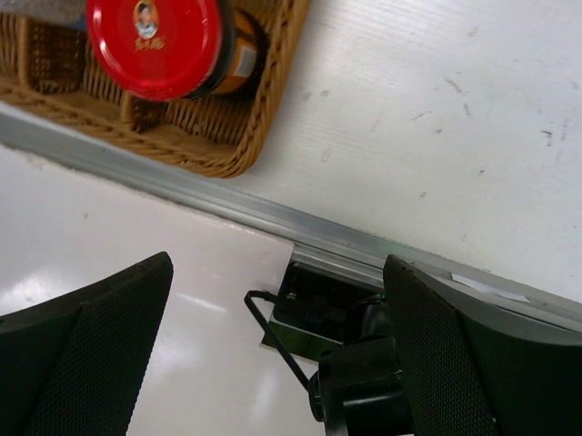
How far across, left or right, is the wicker tray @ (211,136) from the jaws in meters? Answer: 0.065 left
